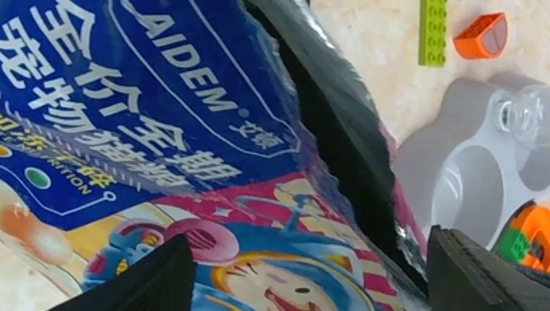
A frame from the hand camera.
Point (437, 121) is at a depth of 63.4 centimetres.
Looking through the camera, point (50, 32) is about 17.1 centimetres away.
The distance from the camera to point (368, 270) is 22.9 centimetres.
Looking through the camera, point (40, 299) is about 40.3 centimetres away.
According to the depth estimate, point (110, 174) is 23.2 centimetres from the camera.
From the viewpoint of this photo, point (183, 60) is 15.9 centimetres away.
